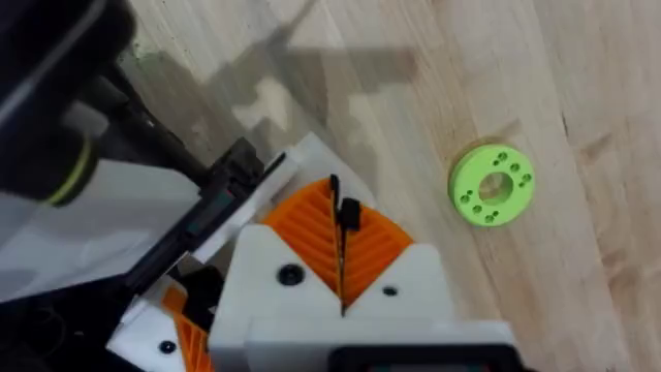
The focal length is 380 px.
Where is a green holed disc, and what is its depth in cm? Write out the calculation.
Position in the image: (492, 179)
Edge pixels: (461, 215), (522, 154)
Size in pixels = √((522 - 461)² + (215 - 154)²) = 86 px
Physical size ≈ 8.7 cm
Distance from the camera = focal length × physical size / size in pixels = 380 × 8.7 / 86 = 38.4 cm
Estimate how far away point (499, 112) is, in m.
0.39
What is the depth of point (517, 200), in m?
0.40
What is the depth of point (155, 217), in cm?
16.5
